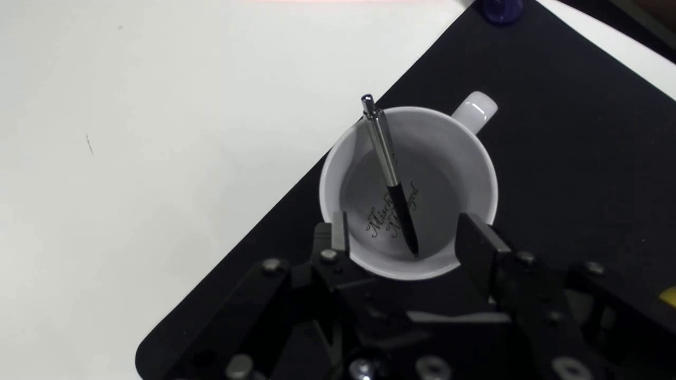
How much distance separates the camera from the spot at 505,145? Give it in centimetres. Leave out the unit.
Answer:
27.7
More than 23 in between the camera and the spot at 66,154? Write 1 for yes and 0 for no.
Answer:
0
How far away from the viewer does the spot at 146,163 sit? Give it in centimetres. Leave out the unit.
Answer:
31.3
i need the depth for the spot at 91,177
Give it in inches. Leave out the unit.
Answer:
12.5
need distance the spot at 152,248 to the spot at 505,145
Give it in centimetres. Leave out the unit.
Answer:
29.4
